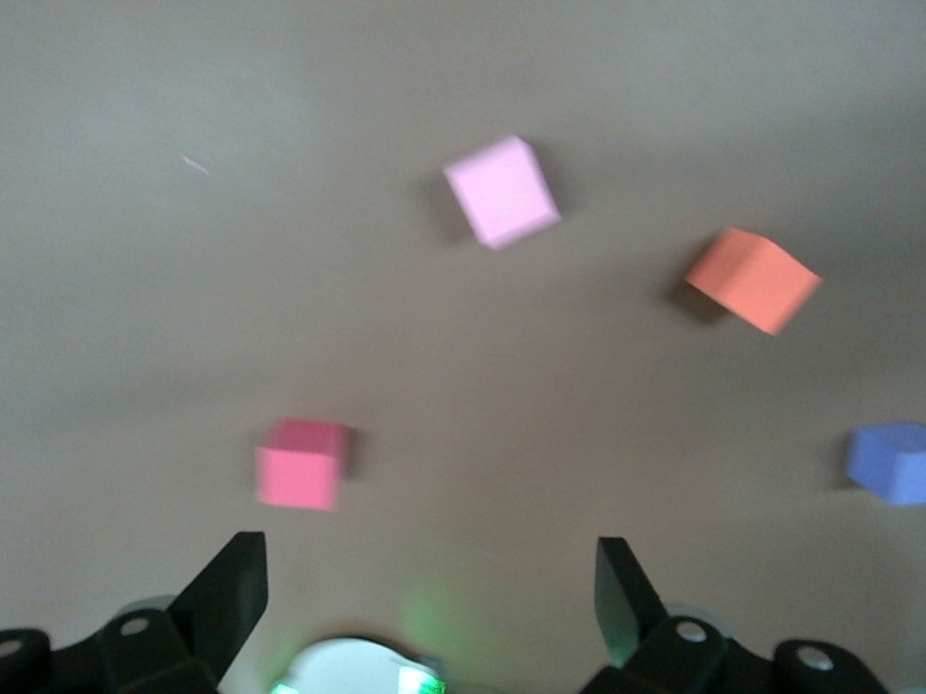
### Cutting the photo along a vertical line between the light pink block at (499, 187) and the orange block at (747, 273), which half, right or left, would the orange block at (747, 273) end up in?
Right.

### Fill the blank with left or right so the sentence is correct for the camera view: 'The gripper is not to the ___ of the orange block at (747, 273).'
Right.

